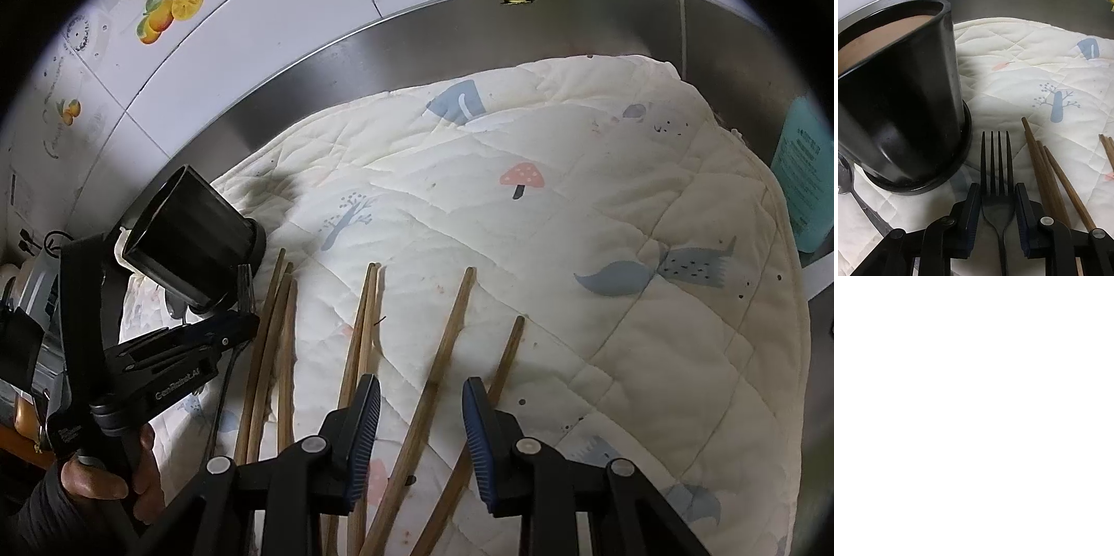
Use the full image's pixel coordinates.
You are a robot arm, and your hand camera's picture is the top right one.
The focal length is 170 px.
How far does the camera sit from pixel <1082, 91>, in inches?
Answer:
Around 7.0 in
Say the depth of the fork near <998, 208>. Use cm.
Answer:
Around 11.8 cm
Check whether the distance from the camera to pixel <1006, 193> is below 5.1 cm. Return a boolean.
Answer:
False
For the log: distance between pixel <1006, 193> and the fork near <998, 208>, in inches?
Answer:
Around 0.6 in
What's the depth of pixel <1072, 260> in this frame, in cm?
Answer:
Around 4.7 cm
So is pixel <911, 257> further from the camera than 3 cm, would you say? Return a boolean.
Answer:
True
